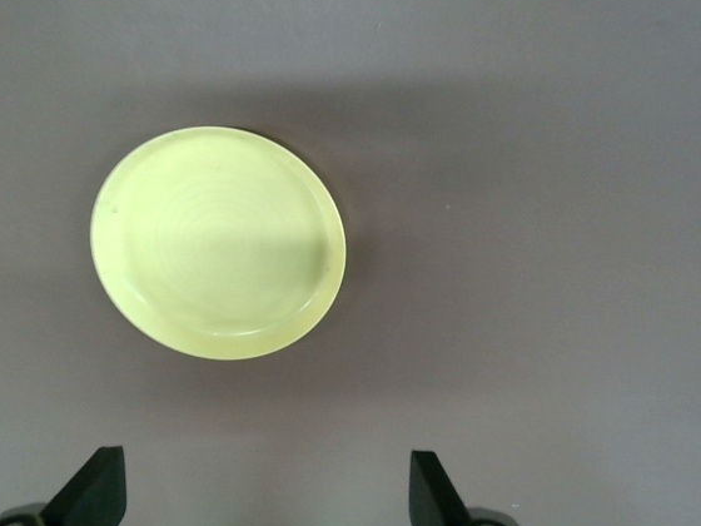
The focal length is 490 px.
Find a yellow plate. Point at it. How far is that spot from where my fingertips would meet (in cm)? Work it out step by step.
Where the fingertips would meet: at (271, 460), depth ≈ 16.4 cm
Yellow plate: at (218, 237), depth ≈ 36.5 cm
Ahead = object depth - fingertip depth = 36.5 - 16.4 = 20.1 cm
Right of the fingertips ≈ -5.3 cm
Down from the fingertips ≈ -9.5 cm
Total distance = sqrt(ahead^2 + right^2 + down^2) = sqrt(20.1^2 + (-5.3)^2 + (-9.5)^2) = 22.9 cm
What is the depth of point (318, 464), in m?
0.474
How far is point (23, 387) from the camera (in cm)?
43.1
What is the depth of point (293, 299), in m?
0.385
